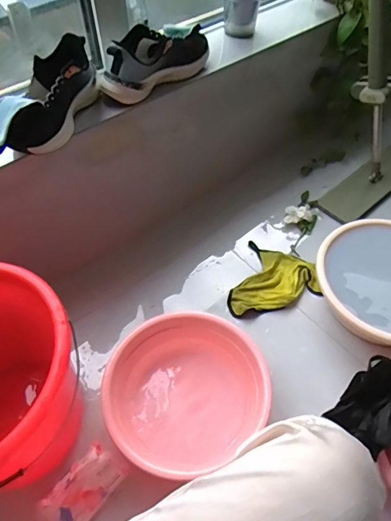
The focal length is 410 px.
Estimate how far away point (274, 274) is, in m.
1.00
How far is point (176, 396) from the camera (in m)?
0.74
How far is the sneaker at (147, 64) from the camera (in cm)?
86.9
